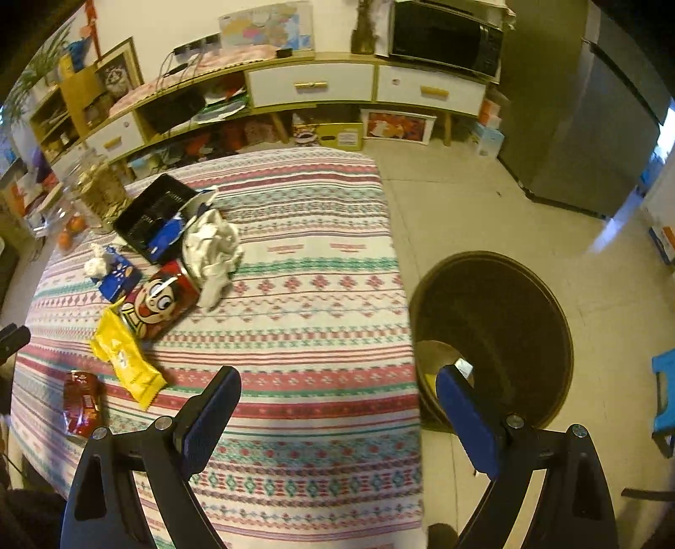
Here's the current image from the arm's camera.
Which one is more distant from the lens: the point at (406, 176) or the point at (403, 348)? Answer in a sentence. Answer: Between the point at (406, 176) and the point at (403, 348), the greater distance from the camera belongs to the point at (406, 176).
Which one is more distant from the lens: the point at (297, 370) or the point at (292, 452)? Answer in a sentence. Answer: Between the point at (297, 370) and the point at (292, 452), the greater distance from the camera belongs to the point at (297, 370).
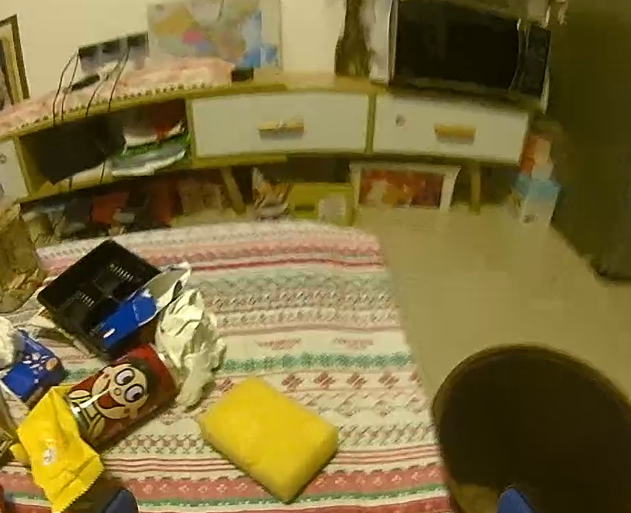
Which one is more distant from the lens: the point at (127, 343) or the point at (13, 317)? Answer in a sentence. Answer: Between the point at (127, 343) and the point at (13, 317), the greater distance from the camera belongs to the point at (13, 317).
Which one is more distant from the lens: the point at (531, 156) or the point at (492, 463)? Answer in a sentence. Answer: Between the point at (531, 156) and the point at (492, 463), the greater distance from the camera belongs to the point at (531, 156).
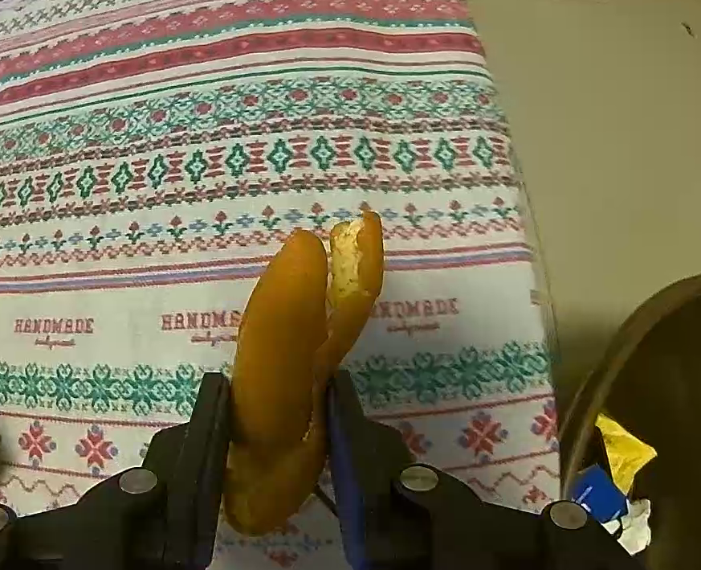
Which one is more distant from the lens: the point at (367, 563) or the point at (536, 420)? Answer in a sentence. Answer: Between the point at (367, 563) and the point at (536, 420), the greater distance from the camera belongs to the point at (536, 420).
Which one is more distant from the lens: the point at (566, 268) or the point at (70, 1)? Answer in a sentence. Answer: Between the point at (566, 268) and the point at (70, 1), the greater distance from the camera belongs to the point at (566, 268).
